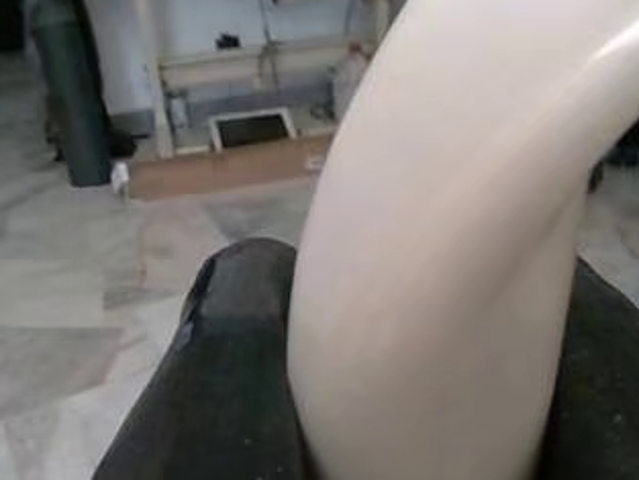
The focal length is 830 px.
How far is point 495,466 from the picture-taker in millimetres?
63

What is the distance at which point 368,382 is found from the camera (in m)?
0.059

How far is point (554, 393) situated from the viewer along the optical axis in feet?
0.216

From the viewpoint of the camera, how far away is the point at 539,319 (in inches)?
2.34

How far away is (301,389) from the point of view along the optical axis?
0.206 ft

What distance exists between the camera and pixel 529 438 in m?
0.063

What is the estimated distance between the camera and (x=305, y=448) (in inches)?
2.47

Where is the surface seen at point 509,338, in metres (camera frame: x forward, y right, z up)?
(0.058, 0.013, -0.007)

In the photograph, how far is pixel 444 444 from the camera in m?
0.060

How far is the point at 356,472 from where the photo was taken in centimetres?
6.2
